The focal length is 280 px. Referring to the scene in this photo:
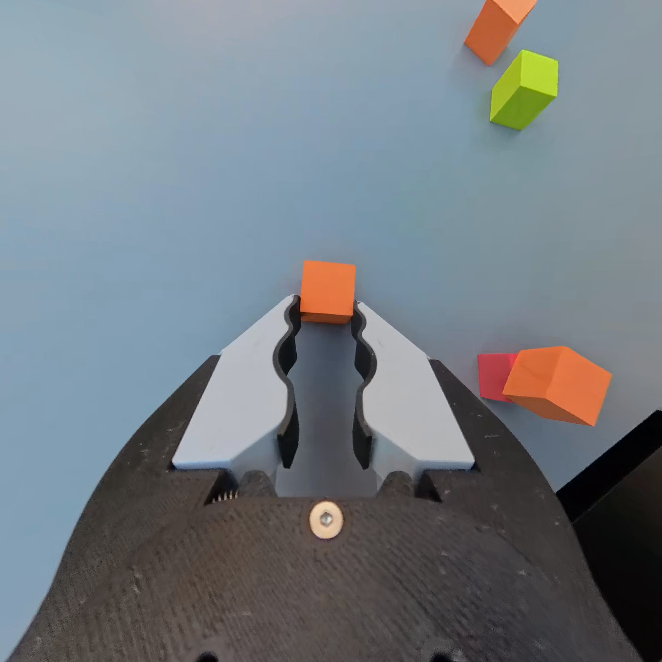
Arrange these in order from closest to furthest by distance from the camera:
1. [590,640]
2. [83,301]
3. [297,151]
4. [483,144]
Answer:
[590,640] < [83,301] < [297,151] < [483,144]

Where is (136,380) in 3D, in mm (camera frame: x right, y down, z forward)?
(-96, 24, 137)

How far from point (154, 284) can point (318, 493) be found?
0.453ft

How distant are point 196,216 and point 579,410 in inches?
8.10

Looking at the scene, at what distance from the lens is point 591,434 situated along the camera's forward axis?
17.3 cm

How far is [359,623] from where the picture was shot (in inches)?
1.55

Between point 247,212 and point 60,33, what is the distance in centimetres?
13.8

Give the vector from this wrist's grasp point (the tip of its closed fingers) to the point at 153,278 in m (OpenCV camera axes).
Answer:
(-0.092, -0.013, -0.008)

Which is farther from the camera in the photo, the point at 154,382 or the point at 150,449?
the point at 154,382

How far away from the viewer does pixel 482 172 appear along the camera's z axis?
0.185 m

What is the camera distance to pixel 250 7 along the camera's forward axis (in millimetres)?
172

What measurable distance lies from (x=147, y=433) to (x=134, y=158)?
0.156 metres

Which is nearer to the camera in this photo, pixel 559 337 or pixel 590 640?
pixel 590 640

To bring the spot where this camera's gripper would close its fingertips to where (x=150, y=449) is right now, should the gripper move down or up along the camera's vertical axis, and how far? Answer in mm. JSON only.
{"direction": "down", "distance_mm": 42}

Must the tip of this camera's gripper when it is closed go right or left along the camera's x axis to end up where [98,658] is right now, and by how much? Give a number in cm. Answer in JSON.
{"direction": "left", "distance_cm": 3.0}

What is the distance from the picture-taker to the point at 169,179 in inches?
5.98

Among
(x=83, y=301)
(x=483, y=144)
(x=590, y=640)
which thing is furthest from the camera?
(x=483, y=144)

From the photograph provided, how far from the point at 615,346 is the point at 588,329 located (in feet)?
0.073

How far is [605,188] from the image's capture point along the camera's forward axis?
0.199 meters

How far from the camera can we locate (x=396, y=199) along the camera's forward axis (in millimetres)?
172

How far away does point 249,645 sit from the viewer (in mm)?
38

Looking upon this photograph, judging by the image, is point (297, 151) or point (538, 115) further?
point (538, 115)

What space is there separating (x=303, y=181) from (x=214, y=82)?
7.7cm

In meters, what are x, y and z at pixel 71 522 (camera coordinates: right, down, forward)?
(-0.118, 0.087, 0.126)

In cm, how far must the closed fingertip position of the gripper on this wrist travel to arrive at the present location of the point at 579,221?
18.7

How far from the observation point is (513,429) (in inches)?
6.54

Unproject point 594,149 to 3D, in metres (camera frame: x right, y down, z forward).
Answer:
(0.191, -0.132, 0.201)
